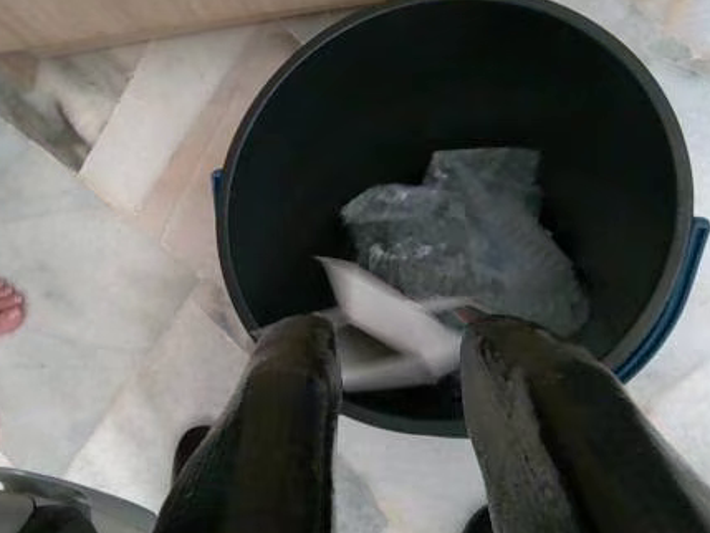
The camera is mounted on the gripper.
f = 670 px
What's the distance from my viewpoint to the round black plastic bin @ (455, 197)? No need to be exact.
62cm
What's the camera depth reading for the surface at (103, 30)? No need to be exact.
75cm
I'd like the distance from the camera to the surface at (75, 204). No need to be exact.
81cm
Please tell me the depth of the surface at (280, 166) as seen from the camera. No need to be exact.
51cm
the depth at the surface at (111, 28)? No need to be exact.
75cm
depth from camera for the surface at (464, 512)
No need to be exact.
64cm
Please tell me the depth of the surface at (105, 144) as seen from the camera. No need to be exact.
82cm
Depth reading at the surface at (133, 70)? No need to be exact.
84cm
